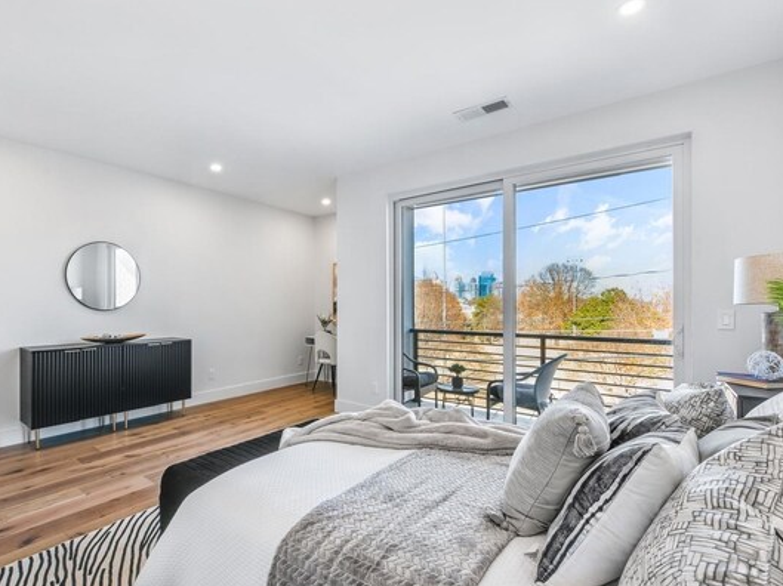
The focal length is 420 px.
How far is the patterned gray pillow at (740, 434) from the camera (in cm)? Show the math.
Edges: (698, 455), (775, 415)
Physical size ≈ 23.6 cm
Size in the image = sqrt((775 - 698)^2 + (455 - 415)^2) = 87 px
Distance = focal length * physical size / size in the image = 420 * 23.6 / 87 = 113.9 cm
